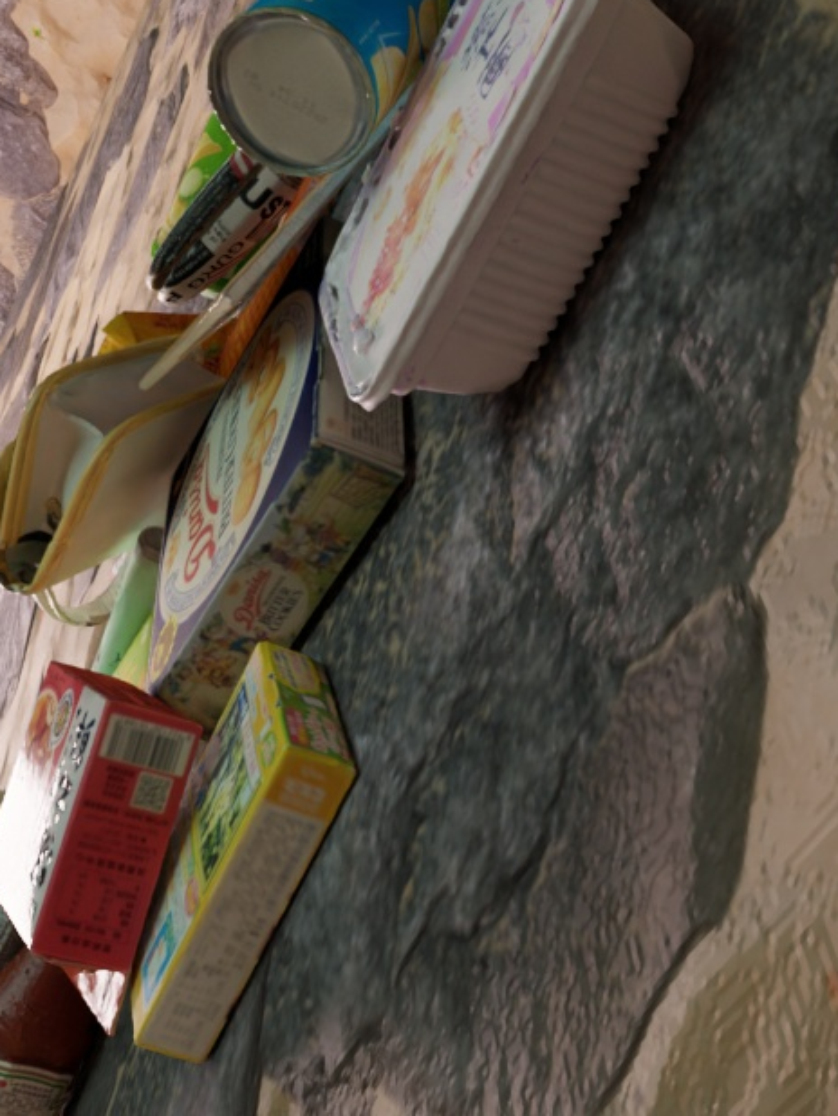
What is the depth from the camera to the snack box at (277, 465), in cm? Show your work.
Opposite edges: (320, 260), (201, 723)
Real span across the view ~ 22.0 cm
Span in the image = sqrt((320 - 201)**2 + (723 - 260)**2) = 478 px
Focal length ~ 1660 px
Distance from the camera = focal length * real span / span in the image = 1660 * 22.0 / 478 = 76.4 cm
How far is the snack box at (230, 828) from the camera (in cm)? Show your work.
Opposite edges: (325, 674), (135, 1045)
Real span across the view ~ 16.2 cm
Span in the image = sqrt((325 - 135)**2 + (1045 - 674)**2) = 417 px
Distance from the camera = focal length * real span / span in the image = 1660 * 16.2 / 417 = 64.5 cm
